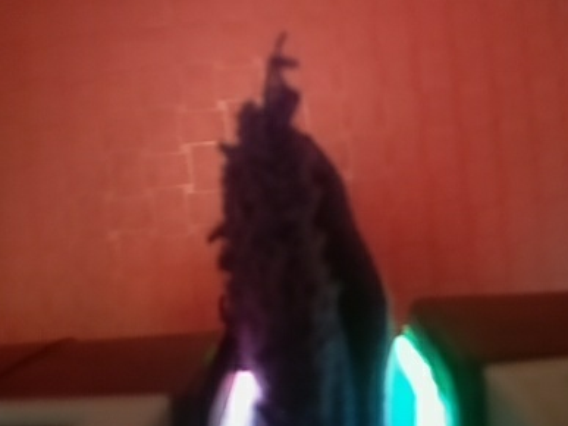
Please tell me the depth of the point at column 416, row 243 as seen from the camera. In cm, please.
10.1
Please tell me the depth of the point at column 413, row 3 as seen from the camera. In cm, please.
9.7
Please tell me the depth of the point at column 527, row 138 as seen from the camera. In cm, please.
10.0
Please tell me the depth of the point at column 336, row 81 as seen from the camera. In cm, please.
9.8
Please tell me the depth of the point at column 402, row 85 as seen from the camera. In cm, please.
9.9
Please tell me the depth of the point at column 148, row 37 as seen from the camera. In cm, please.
9.7
